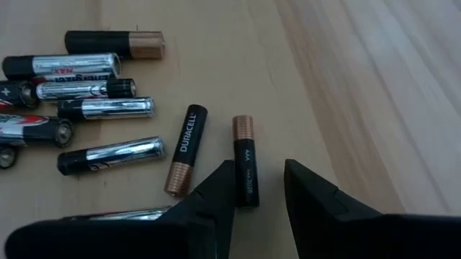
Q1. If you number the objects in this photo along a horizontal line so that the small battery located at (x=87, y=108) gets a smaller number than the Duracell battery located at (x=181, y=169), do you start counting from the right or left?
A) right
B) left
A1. B

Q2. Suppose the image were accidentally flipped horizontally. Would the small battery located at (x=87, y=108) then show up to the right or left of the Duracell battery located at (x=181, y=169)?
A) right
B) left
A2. A

